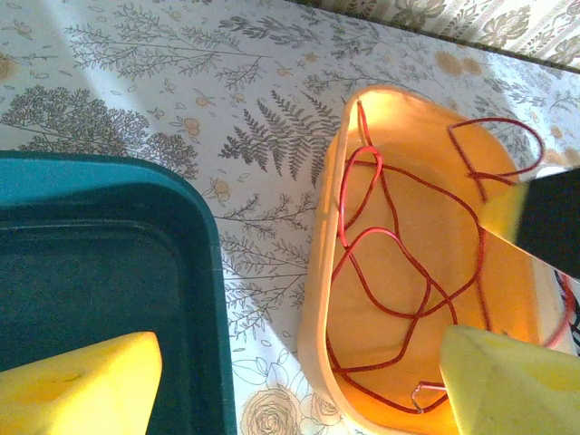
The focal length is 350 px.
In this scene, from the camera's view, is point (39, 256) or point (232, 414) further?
point (39, 256)

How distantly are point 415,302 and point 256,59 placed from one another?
0.259m

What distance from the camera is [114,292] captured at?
0.702 feet

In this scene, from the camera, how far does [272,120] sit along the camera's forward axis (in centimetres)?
31.0

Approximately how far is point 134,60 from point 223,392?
26.3 centimetres

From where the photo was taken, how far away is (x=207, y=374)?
0.184m

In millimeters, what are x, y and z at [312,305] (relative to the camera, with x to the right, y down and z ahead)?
(11, 53, 212)

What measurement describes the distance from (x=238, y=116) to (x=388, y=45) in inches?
8.72

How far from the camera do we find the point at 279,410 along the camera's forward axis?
0.225 m

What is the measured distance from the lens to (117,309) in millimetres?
211

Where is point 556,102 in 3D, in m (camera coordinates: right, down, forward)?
(0.370, -0.161, 0.489)

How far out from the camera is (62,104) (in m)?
0.252

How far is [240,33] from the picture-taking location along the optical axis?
33.7 cm

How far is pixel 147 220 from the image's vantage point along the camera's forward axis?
22.8 cm

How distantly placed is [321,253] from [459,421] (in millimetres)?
138

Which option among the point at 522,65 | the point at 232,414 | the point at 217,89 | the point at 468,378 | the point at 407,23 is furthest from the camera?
the point at 522,65

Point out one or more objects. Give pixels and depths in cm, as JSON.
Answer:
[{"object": "teal bin", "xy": [213, 299], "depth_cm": 17.5}, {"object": "orange bin", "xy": [311, 308], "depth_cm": 21.3}]

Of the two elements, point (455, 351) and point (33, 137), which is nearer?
point (455, 351)
